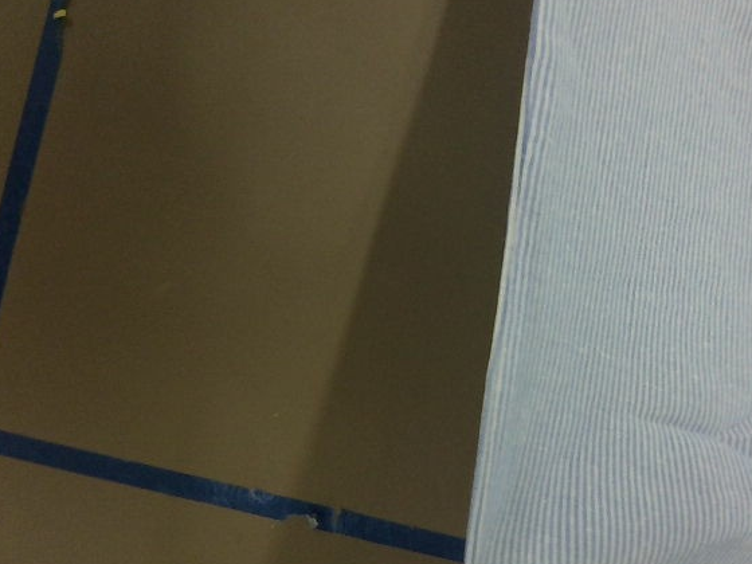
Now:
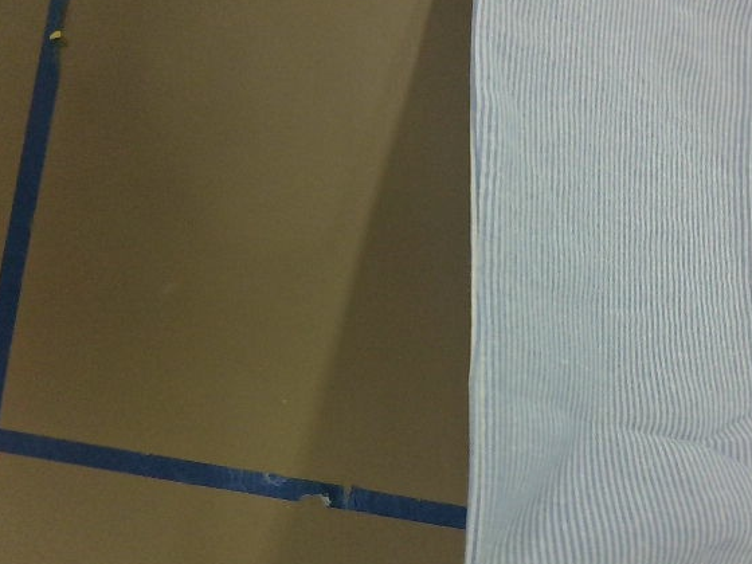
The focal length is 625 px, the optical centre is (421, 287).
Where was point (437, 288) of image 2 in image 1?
[445, 304]
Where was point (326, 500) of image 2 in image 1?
[313, 521]
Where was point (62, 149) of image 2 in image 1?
[59, 134]
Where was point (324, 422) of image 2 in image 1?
[316, 439]
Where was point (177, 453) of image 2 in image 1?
[160, 462]
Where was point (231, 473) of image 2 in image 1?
[215, 486]
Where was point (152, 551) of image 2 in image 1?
[127, 563]
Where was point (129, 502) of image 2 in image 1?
[106, 511]
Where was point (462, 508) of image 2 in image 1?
[457, 539]
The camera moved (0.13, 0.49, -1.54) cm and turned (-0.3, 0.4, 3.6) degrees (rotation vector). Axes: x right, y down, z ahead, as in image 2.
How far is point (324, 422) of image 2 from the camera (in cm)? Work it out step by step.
In image 1: (316, 439)
Lens distortion: small
Without the rotation = (316, 439) rotated by (0.3, -0.4, -3.6) degrees = (321, 442)
Disparity in y = 442 - 422 = 20 px
Pixels from centre = 442 - 287 = 155 px
Depth = (focal length × move down - pixels from centre × move ahead) / disparity = (625 × 0.49 - 155 × (-1.54)) / 20 = (306.25 - (-238.7)) / 20 = 544.95 / 20 = 27.2 cm
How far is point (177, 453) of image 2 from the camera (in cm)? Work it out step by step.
In image 1: (160, 462)
Lens distortion: small
Without the rotation = (160, 462) rotated by (0.3, -0.4, -3.6) degrees = (167, 475)
Disparity in y = 475 - 453 = 22 px
Pixels from centre = 475 - 287 = 188 px
Depth = (focal length × move down - pixels from centre × move ahead) / disparity = (625 × 0.49 - 188 × (-1.54)) / 22 = (306.25 - (-289.52)) / 22 = 595.77 / 22 = 27.1 cm
